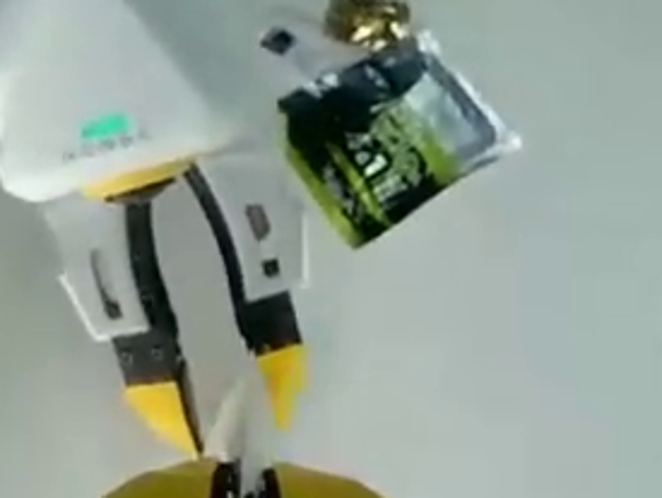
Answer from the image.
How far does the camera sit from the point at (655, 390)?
Looks like 32.0 cm.
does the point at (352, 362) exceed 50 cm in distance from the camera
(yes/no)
No.
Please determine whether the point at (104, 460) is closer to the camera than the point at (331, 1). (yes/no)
Yes.
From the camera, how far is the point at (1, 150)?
9.1 cm.
